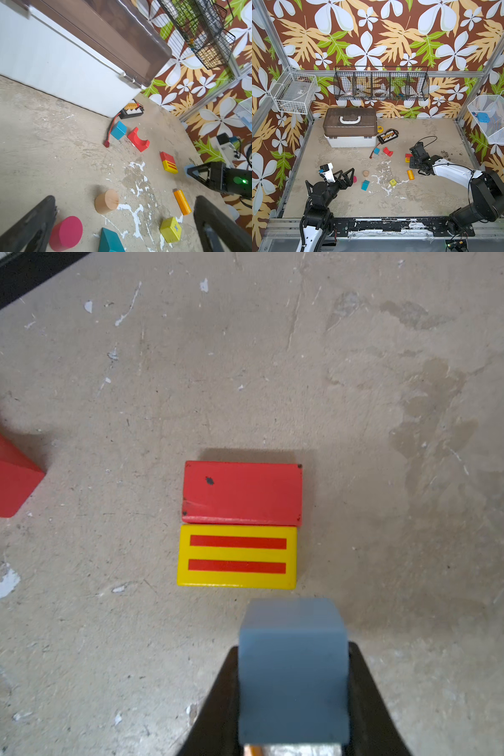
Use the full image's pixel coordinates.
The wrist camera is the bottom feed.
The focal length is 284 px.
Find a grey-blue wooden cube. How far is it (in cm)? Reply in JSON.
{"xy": [294, 680], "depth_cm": 7.7}
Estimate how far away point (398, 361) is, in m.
0.164
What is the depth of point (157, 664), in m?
0.146
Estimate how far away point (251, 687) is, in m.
0.076
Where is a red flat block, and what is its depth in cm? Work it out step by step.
Position in the image: (243, 492)
Edge pixels: (182, 491), (302, 495)
Span in the image = √((302 - 182)² + (495 - 491)²) = 120 px
Actual span ≈ 6.0 cm
Depth = focal length · actual span / span in the image = 284 · 6.0 / 120 = 14.2 cm
